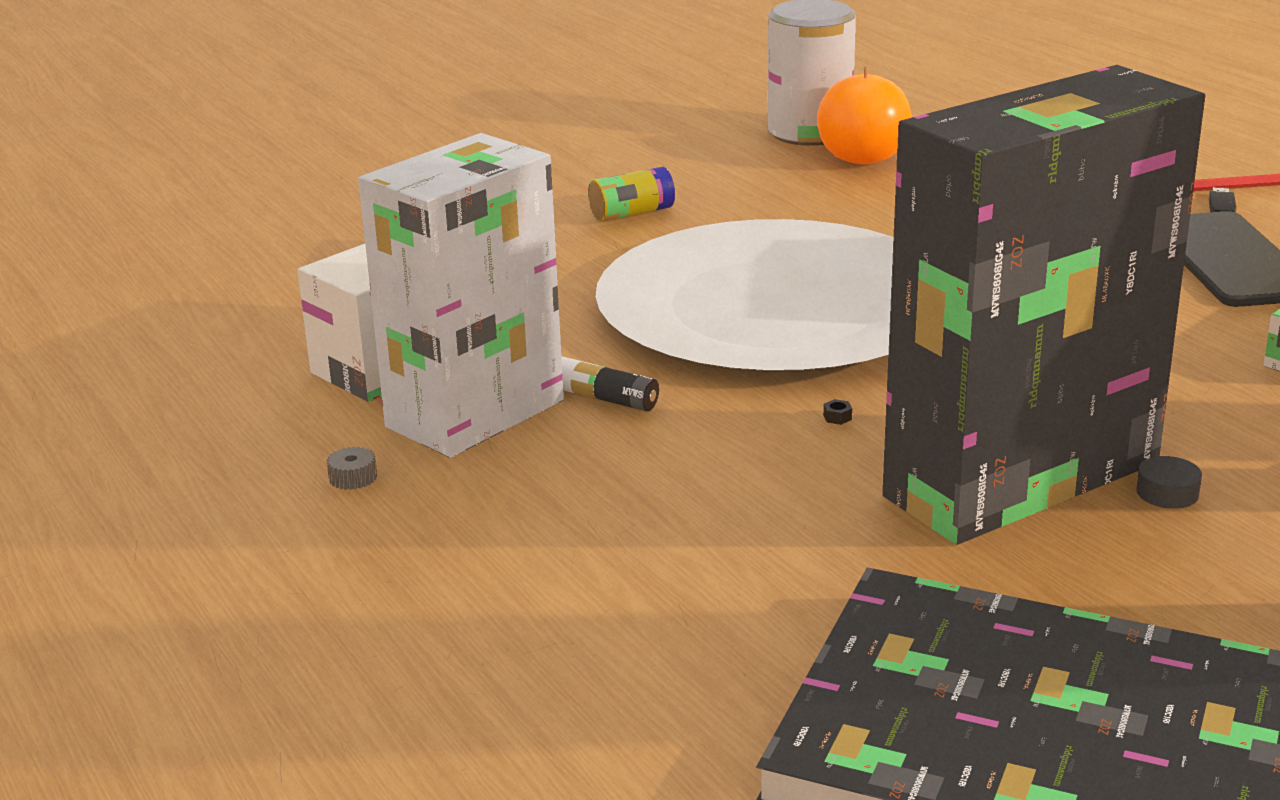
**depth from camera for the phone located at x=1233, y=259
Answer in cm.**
approx. 127.5 centimetres

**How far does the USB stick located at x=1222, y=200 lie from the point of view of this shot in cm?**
approx. 137.5 centimetres

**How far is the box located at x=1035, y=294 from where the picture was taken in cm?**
approx. 92.3 centimetres

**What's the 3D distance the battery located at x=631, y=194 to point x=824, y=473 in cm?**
approx. 41.2 centimetres

